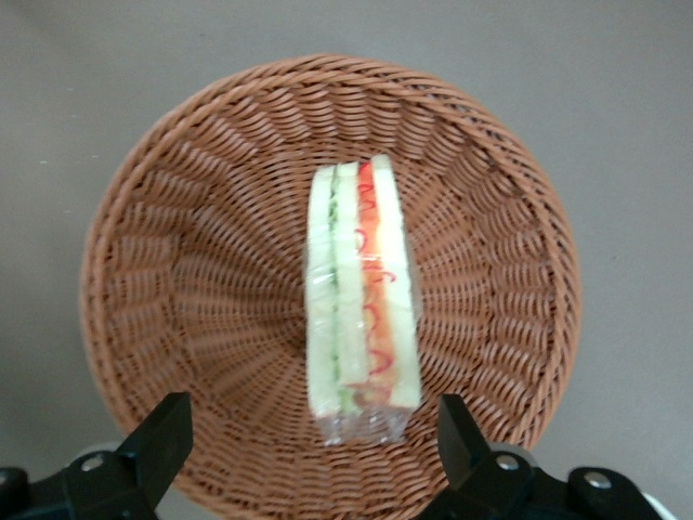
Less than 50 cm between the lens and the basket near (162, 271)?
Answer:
yes
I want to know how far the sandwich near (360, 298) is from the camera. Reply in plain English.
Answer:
19.2 cm, roughly.
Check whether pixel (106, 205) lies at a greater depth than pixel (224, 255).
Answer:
no
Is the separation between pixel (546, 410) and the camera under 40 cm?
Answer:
yes
